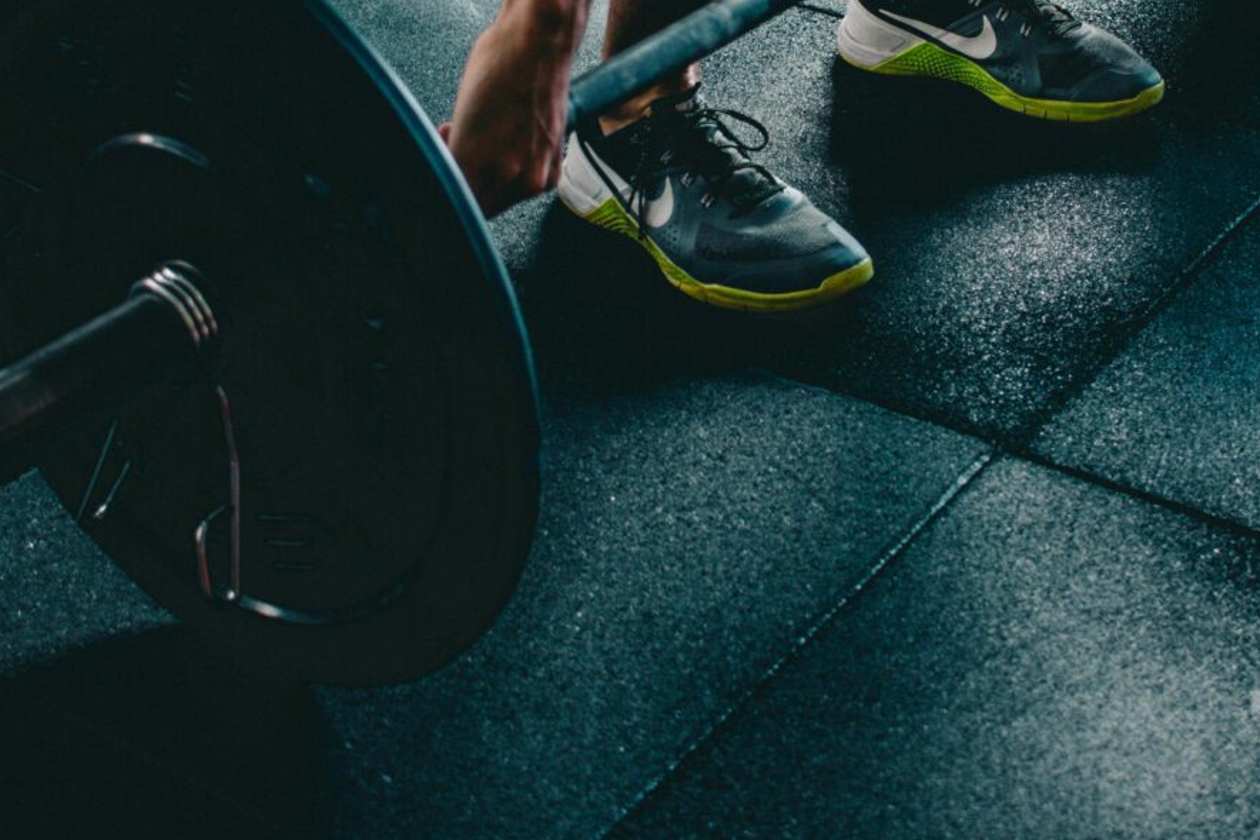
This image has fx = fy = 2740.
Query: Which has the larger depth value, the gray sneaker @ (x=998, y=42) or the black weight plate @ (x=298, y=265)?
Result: the gray sneaker
